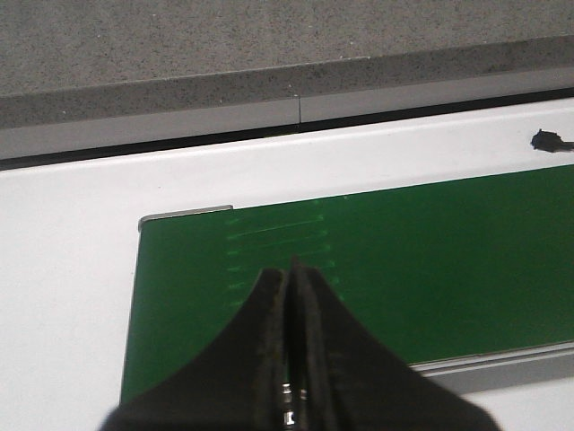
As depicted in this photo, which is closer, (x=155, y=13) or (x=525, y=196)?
(x=525, y=196)

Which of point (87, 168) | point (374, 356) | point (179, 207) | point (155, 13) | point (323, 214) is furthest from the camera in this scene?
point (155, 13)

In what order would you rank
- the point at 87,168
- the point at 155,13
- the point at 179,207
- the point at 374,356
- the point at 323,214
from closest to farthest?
the point at 374,356 → the point at 323,214 → the point at 179,207 → the point at 87,168 → the point at 155,13

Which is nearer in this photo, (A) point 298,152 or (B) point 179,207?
(B) point 179,207

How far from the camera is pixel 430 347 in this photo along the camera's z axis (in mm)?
285

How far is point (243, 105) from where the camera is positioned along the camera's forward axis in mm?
508

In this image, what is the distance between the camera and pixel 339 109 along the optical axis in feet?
1.754

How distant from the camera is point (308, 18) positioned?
1.780 ft

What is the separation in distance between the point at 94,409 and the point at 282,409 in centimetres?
32.0

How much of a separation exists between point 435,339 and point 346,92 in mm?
311

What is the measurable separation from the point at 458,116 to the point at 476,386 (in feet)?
1.105

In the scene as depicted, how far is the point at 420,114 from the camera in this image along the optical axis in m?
0.555

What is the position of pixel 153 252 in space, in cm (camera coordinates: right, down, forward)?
(-10.5, 4.5, 34.7)

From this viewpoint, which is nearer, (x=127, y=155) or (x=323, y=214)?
(x=323, y=214)

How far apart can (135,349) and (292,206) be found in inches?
6.32

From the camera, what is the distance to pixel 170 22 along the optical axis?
550mm

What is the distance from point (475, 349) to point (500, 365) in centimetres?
2.3

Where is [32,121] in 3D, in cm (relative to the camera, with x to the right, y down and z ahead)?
(-27.7, -8.0, 48.2)

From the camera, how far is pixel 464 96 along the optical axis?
0.546m

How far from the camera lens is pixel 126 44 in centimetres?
51.8

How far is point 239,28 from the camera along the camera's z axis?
533 mm

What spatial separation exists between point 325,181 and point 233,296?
0.206m

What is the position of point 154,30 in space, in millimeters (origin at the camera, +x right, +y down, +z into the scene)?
(-161, -199, 537)
